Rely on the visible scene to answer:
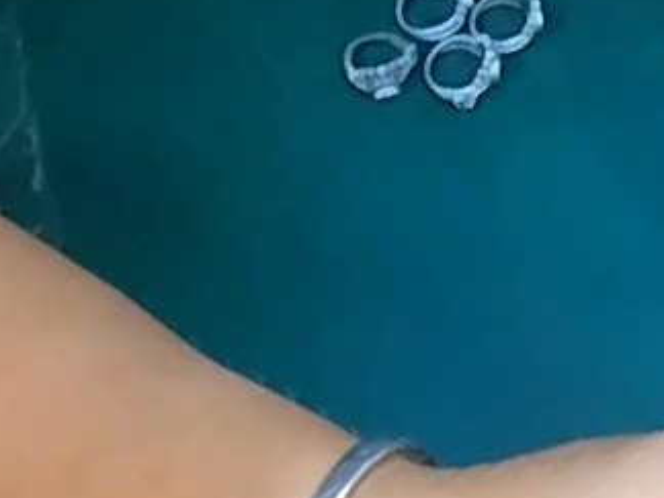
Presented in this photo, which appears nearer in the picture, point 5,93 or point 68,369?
point 68,369

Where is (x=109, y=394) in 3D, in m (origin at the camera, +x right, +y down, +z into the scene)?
(-0.045, 0.030, 0.253)

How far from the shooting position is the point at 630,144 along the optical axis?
329 mm

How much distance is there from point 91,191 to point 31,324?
0.098 meters

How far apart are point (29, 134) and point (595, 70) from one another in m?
0.170

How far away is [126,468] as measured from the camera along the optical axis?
0.795 feet

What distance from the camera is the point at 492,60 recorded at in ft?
1.127

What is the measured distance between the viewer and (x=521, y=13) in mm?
350

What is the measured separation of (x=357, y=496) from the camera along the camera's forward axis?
0.734 ft

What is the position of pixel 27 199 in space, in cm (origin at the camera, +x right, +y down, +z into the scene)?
(-8.7, -1.5, 35.4)

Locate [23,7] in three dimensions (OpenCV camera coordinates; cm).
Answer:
(-9.7, -7.7, 38.3)

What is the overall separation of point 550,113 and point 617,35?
3.6 cm

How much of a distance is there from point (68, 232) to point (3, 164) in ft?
0.100

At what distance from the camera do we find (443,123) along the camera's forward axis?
0.345m

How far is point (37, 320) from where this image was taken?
0.872 feet

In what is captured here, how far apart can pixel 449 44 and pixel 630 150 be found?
0.213ft

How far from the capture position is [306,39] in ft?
1.189

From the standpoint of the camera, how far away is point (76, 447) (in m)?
0.248

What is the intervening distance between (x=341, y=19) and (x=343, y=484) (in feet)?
0.582
